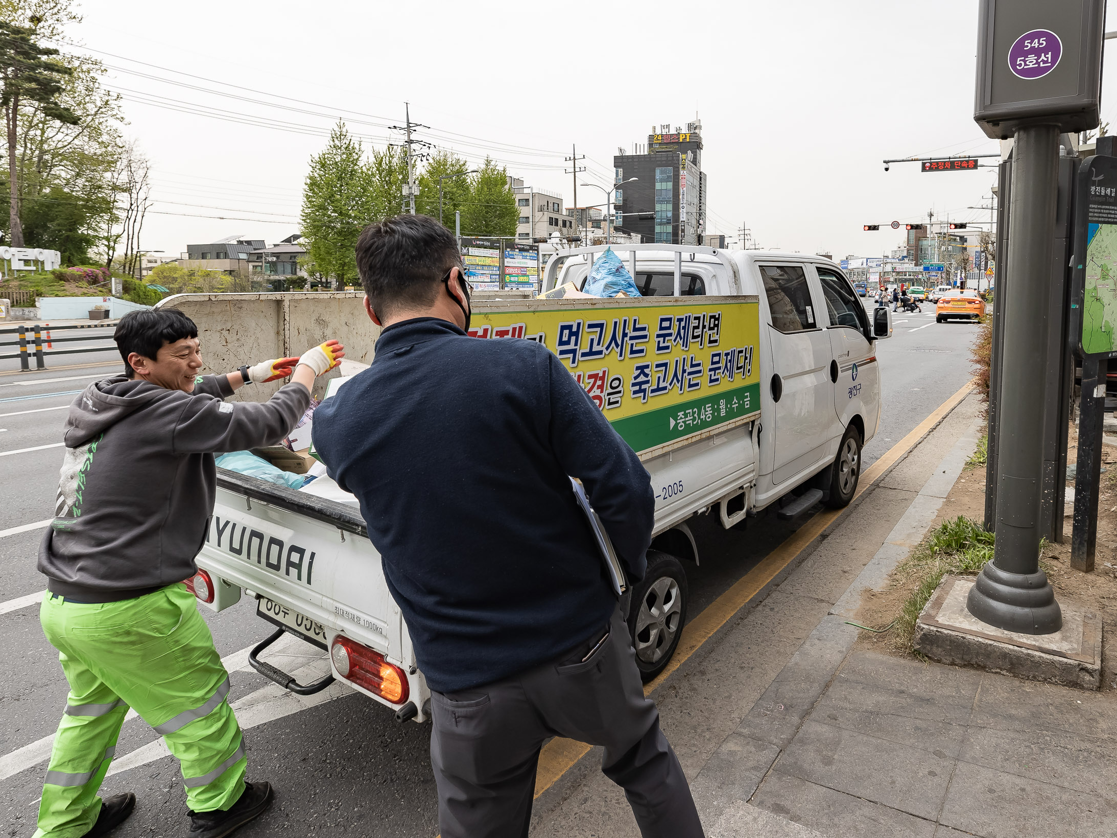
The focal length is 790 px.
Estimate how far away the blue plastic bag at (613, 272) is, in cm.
468.0
